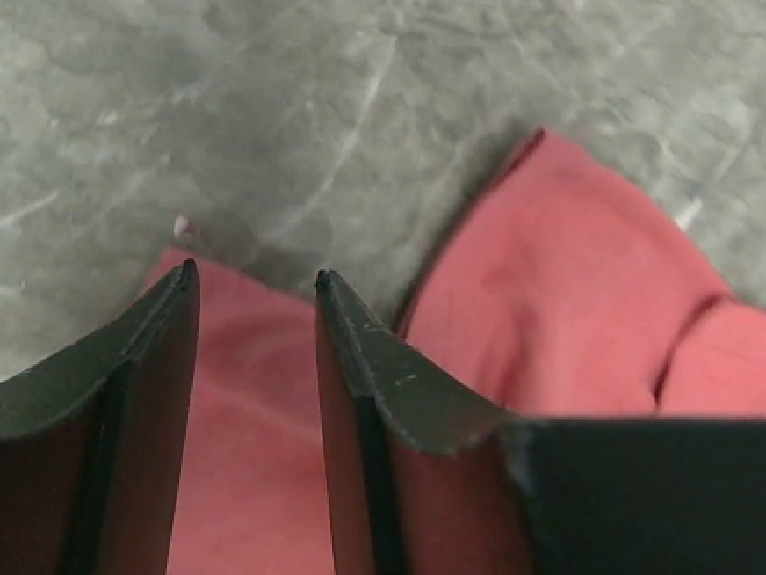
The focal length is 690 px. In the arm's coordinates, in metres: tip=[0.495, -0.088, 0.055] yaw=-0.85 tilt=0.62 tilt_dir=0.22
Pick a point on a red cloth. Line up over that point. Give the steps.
Red cloth: pixel (564, 301)
Spot straight below the gripper: (216, 221)
Error right in the image ≈ 0.117 m
Error up in the image ≈ -0.040 m
Image right, in the arm's axes = (cos(yaw), sin(yaw)) = (cos(-0.85), sin(-0.85)) = (0.660, -0.751)
Image up, in the arm's axes = (-sin(yaw), cos(yaw)) = (0.751, 0.660)
Move = error right × image right + error up × image up = 0.117 × (0.660, -0.751) + (-0.040) × (0.751, 0.660) = (0.047, -0.114) m
New position = tip + move = (0.495, -0.088) + (0.047, -0.114) = (0.542, -0.202) m
Length of the move = √(0.047² + (-0.114)²) = 0.123 m
Lined up before moving (within 0.02 m)? 0.123 ≥ 0.02, so no
